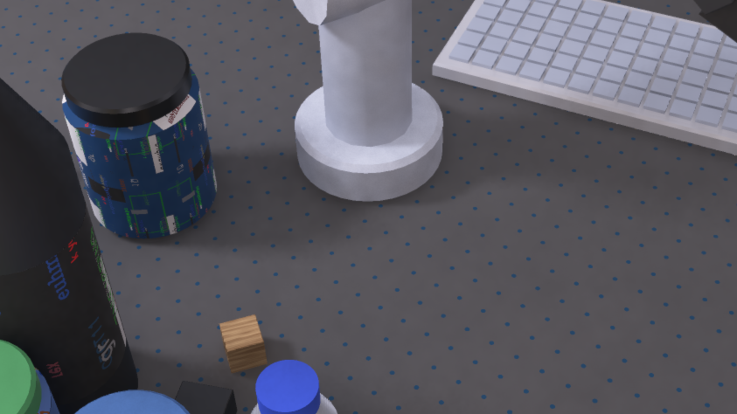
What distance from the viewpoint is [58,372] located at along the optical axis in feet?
1.94

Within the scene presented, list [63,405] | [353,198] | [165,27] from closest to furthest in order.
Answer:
[63,405] → [353,198] → [165,27]

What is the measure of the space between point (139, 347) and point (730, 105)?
0.45 meters

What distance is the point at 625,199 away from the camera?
76.4 cm

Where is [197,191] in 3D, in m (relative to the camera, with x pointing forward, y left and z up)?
(0.738, 0.114, 0.010)

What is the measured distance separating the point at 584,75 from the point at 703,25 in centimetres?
11.8

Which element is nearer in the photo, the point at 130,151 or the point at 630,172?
the point at 130,151

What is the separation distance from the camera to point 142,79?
0.69 m

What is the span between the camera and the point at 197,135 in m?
0.71

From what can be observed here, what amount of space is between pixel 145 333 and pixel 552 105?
34.5 cm

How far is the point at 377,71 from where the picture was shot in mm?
712

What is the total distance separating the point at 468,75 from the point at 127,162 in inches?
11.12

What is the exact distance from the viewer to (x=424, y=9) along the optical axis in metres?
0.93

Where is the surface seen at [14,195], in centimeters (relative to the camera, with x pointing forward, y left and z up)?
(50.7, 16.1, 0.5)

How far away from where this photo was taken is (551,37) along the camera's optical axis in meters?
0.86

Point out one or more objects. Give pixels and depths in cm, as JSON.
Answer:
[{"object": "block", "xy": [243, 343], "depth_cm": 65.9}, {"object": "jar", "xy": [139, 134], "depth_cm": 68.0}]

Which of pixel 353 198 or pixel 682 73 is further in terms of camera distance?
pixel 682 73

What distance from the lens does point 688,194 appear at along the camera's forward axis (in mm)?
766
